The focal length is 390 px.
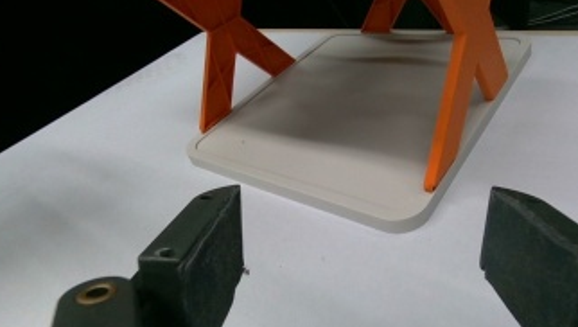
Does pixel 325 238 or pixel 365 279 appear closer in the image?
pixel 365 279

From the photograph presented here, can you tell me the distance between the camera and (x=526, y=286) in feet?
0.254

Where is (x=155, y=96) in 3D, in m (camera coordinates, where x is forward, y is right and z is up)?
(0.537, -0.175, 0.088)

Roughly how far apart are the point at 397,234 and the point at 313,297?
0.064 meters

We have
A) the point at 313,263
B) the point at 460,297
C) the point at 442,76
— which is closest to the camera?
the point at 460,297

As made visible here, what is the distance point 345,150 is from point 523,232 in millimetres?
223

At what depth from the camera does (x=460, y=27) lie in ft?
0.701

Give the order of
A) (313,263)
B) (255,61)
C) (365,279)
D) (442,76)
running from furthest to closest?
1. (255,61)
2. (442,76)
3. (313,263)
4. (365,279)

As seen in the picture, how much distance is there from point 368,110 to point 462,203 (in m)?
0.128

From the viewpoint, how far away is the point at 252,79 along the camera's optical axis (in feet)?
1.607

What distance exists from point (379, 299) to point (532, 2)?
2288mm

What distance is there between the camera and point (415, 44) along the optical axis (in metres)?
0.406

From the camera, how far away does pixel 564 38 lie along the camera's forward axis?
0.348 meters

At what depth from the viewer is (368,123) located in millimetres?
320

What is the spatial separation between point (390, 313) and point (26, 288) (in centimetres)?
27.3

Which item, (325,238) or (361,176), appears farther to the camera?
(361,176)

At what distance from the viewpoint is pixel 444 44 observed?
1.270 ft

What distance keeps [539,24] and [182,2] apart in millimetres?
1951

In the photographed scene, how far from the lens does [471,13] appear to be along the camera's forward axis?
0.716 ft

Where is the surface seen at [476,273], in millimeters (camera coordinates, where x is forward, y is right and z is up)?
(197, 100, -59)

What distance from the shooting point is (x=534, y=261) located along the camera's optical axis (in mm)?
75

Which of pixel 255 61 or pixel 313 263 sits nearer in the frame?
pixel 313 263

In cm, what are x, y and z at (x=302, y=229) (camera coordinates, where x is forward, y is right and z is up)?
(26.3, 1.0, -4.5)
